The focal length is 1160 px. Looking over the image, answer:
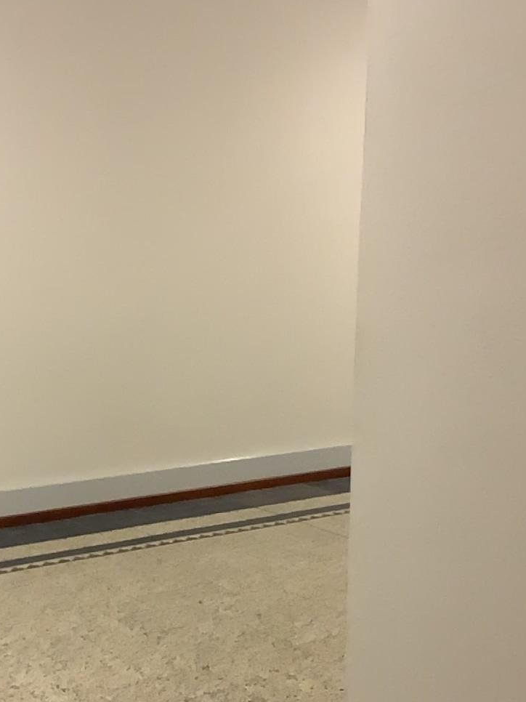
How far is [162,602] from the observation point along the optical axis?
470cm

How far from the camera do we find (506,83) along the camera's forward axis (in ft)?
7.22

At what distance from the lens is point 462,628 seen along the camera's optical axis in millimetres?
2345

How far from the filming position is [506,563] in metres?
2.25

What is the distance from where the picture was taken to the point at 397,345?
96.1 inches

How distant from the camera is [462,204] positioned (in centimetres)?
231

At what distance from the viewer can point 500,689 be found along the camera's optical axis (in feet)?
7.44

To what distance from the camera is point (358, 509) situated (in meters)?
2.55

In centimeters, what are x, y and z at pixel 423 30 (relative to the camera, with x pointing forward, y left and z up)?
(238, -31, 62)

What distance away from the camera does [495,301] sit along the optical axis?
2246mm
